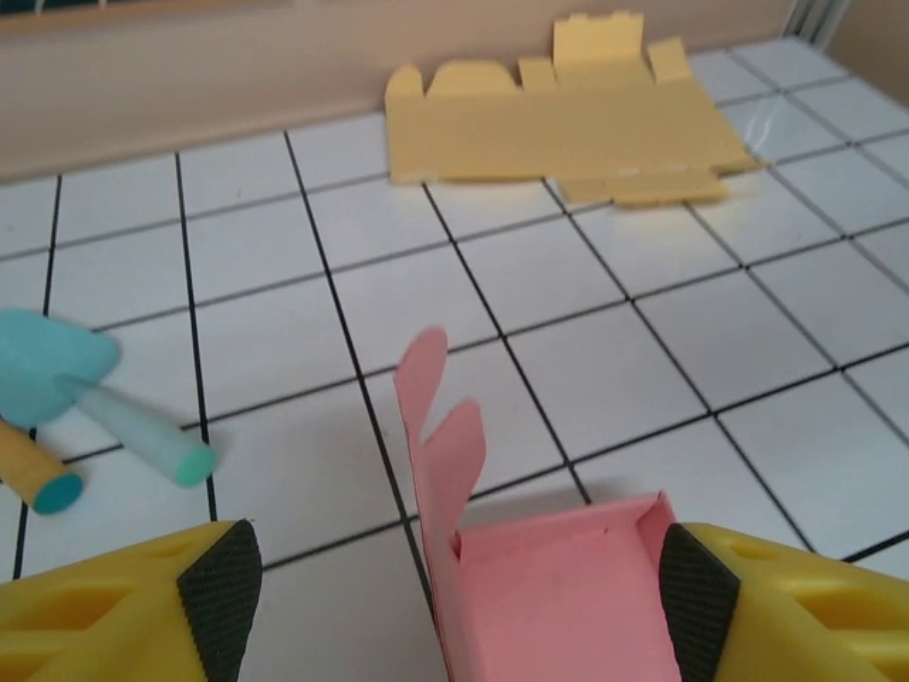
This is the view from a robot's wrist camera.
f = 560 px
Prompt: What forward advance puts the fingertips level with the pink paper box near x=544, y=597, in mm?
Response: around 127 millimeters

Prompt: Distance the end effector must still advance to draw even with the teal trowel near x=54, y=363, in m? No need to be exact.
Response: around 0.24 meters

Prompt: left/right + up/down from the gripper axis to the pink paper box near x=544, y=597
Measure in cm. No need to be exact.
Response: right by 4 centimeters, then down by 17 centimeters

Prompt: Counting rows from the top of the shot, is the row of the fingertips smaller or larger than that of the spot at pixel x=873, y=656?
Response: smaller

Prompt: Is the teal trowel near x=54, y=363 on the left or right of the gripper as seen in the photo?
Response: left

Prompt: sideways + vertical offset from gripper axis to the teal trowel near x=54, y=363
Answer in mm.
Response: left by 258 millimeters, then down by 97 millimeters

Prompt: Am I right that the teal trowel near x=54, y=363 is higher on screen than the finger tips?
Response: yes

